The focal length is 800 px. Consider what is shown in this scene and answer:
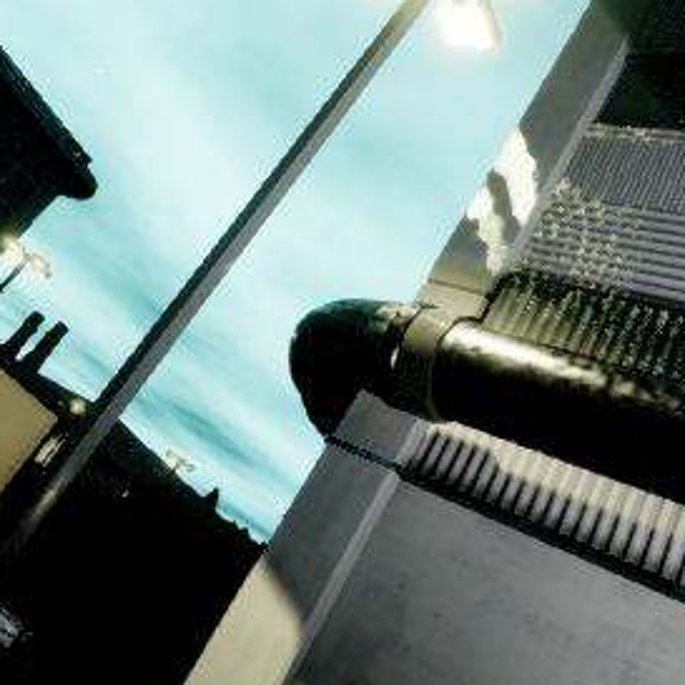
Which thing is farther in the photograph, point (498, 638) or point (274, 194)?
point (498, 638)

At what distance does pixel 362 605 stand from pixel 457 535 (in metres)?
1.22

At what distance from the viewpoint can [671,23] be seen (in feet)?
40.0

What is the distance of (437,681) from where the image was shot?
8.33 metres

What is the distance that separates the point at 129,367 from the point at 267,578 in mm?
3486

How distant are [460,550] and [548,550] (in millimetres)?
894

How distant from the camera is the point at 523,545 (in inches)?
343

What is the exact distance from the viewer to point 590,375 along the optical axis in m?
7.65

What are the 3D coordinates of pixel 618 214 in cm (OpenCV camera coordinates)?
(362, -176, 1053)

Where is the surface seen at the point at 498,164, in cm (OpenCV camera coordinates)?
(230, -269, 1161)

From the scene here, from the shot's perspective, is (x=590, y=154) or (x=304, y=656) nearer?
(x=304, y=656)

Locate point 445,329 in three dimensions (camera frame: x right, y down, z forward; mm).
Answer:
(1061, -205, 8453)

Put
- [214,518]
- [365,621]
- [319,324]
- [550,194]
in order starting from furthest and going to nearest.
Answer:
1. [214,518]
2. [550,194]
3. [319,324]
4. [365,621]

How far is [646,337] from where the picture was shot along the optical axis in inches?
371

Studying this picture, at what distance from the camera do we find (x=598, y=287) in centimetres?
1004

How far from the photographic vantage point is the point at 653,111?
11.5 meters

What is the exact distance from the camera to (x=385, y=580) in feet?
29.7

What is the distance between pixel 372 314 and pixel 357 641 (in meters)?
3.29

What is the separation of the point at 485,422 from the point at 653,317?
276 centimetres

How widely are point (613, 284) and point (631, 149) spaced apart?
238 centimetres

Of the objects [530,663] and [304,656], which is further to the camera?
[304,656]

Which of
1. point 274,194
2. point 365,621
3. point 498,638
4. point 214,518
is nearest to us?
point 274,194

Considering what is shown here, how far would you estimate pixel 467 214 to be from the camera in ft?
37.0
